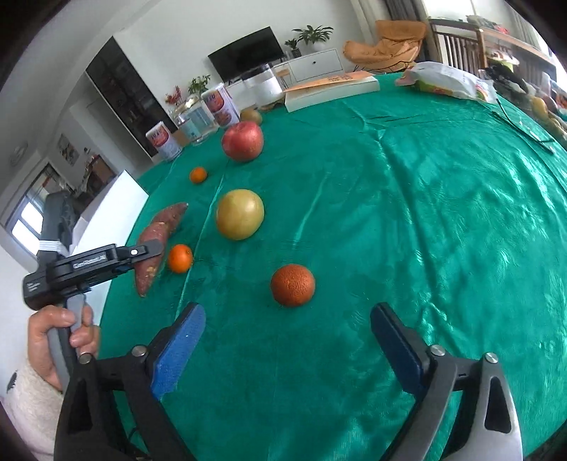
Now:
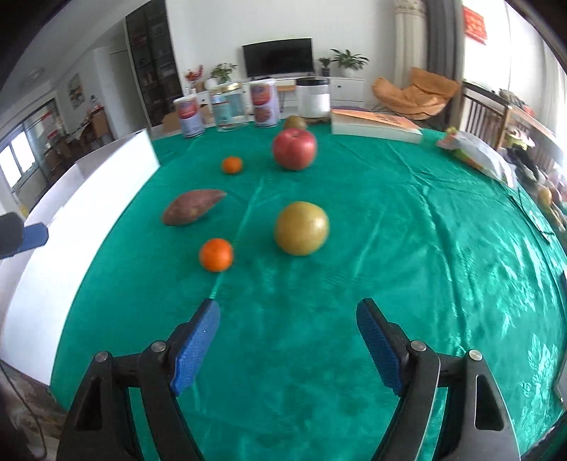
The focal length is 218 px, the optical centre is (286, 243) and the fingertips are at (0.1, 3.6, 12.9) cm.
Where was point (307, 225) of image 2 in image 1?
[234, 210]
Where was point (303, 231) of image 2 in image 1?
[231, 217]
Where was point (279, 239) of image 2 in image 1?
[220, 230]
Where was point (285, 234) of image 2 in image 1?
[220, 224]
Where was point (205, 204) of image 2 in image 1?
[174, 217]
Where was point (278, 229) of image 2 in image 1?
[217, 222]
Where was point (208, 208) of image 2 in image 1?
[178, 220]
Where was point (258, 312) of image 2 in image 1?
[214, 297]
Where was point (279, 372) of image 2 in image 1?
[228, 348]
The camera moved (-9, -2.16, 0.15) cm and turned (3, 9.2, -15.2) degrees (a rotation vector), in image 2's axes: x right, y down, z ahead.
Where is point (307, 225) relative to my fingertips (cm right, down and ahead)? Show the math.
Match in image 1: (234, 210)
Lens distortion: small
Without the rotation = (234, 210) rotated by (-3, -9.2, 15.2) degrees = (206, 202)
Parallax in x = 206 − 307 = -101 px
Pixels from centre = 206 − 286 = -80 px
Depth = (focal length × move right − pixels from centre × move ahead) ÷ parallax = (218 × (-9) − (-80) × 0.15) ÷ (-101) = (-1962 − (-12)) ÷ (-101) = -1950 ÷ (-101) = 19.3 cm
Right of the camera = (x − centre x) × depth ÷ focal length = (307 − 286) × 19.3 ÷ 218 = 1.9 cm
Down from the camera = (y − centre y) × depth ÷ focal length = (225 − 243) × 19.3 ÷ 218 = -1.6 cm
Offset = (right, down, depth) − fingertips = (1.9, -1.6, 19.3) − (0.1, 3.6, 12.9) = (1.8, -5.2, 6.4) cm
If I closed now, would that point be between the fingertips? no
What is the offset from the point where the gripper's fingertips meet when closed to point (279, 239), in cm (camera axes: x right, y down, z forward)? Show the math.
Match in image 1: (220, 230)
Lens distortion: small
Without the rotation = (220, 230) rotated by (-3, -9.2, 15.2) degrees = (185, 218)
Parallax in x = 185 − 279 = -94 px
Pixels from centre = 185 − 286 = -101 px
Depth = (focal length × move right − pixels from centre × move ahead) ÷ parallax = (218 × (-9) − (-101) × 0.15) ÷ (-94) = (-1962 − (-15.15)) ÷ (-94) = -1946.85 ÷ (-94) = 20.7 cm
Right of the camera = (x − centre x) × depth ÷ focal length = (279 − 286) × 20.7 ÷ 218 = -0.7 cm
Down from the camera = (y − centre y) × depth ÷ focal length = (239 − 243) × 20.7 ÷ 218 = -0.4 cm
Offset = (right, down, depth) − fingertips = (-0.7, -0.4, 20.7) − (0.1, 3.6, 12.9) = (-0.8, -4.0, 7.8) cm
If I closed now, would that point be between the fingertips? no
